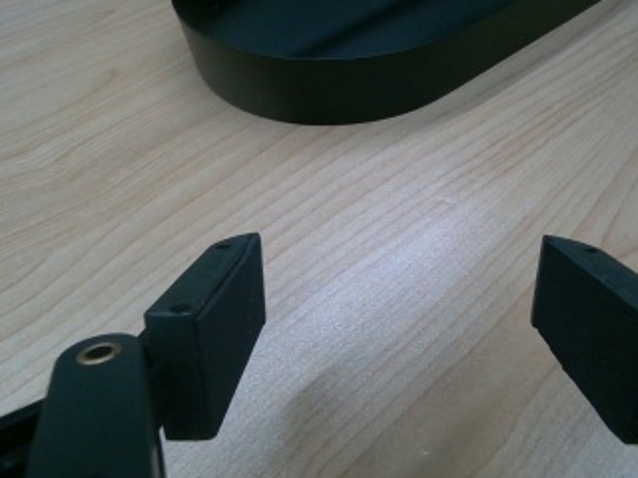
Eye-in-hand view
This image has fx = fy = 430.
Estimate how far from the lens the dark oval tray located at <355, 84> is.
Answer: 0.168 m
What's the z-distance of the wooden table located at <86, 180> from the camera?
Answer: 0.181 m
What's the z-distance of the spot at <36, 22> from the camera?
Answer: 0.263 m
